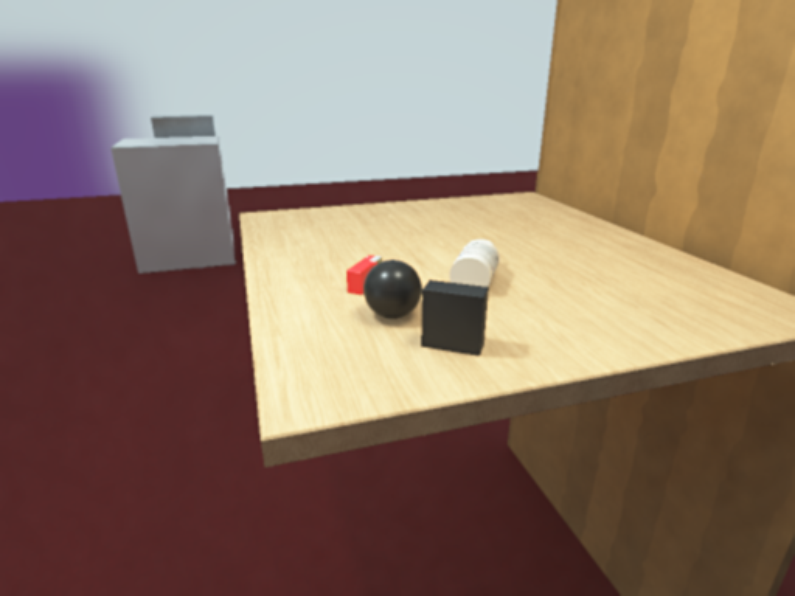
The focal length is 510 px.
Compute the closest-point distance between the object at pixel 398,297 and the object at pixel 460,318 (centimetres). 2.8
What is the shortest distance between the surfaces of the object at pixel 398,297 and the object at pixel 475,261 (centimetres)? 6.3
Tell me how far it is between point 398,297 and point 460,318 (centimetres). 8.0
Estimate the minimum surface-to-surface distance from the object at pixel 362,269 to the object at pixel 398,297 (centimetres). 3.7
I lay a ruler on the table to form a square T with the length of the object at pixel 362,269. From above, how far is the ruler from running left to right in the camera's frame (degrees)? 23
